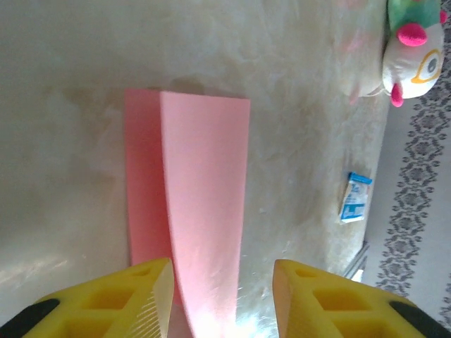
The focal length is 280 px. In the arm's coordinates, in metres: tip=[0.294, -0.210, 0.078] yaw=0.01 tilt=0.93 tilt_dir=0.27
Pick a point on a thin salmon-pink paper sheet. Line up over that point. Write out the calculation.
Thin salmon-pink paper sheet: pixel (187, 140)
Going straight down, the gripper lands at: (117, 222)
Error right in the picture: about 0.044 m
Error up in the picture: about 0.035 m
Picture right, in the arm's axes = (cos(yaw), sin(yaw)) = (cos(0.01), sin(0.01)) = (1.000, 0.010)
Picture up, in the arm's axes = (-sin(yaw), cos(yaw)) = (-0.010, 1.000)
Move = error right * picture right + error up * picture up = 0.044 * (1.000, 0.010) + 0.035 * (-0.010, 1.000) = (0.044, 0.035) m
Goal = tip + move = (0.294, -0.210) + (0.044, 0.035) = (0.338, -0.175) m
Distance to move = sqrt(0.044^2 + 0.035^2) = 0.056 m
Already lined up (within 0.02 m)? 0.056 >= 0.02, so no
